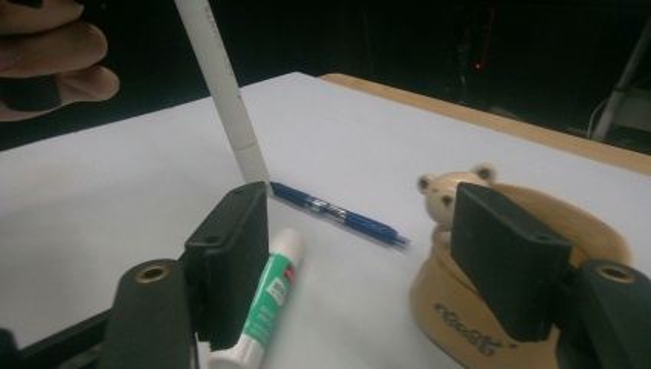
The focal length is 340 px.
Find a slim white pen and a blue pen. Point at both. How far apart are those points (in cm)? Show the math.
Slim white pen: pixel (220, 79), depth ≈ 14.8 cm
Blue pen: pixel (369, 226), depth ≈ 26.1 cm
Offset across the image ≈ 11.3 cm
Depth offset = 26.1 − 14.8 = 11.3 cm
Straight-line distance = √(offset across the image² + depth offset²) = √(11.3² + 11.3²) = 16.0 cm
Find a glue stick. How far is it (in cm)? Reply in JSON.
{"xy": [278, 277], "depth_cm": 20.4}
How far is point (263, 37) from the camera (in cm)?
115.5
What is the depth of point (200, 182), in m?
0.336
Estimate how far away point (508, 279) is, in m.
0.076
